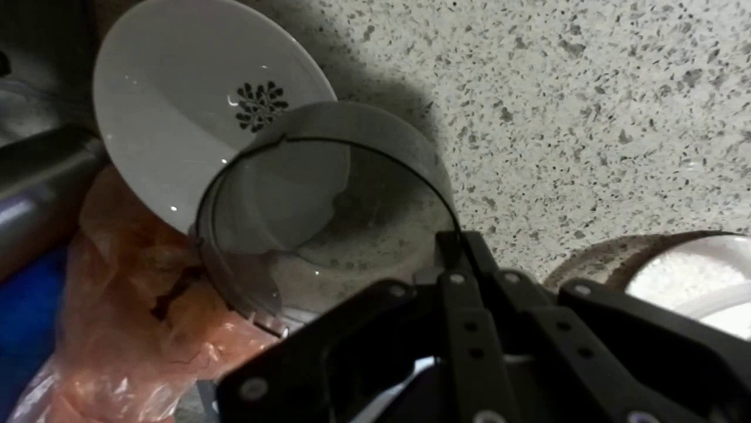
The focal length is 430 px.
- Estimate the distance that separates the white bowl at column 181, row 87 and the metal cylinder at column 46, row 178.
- 0.113m
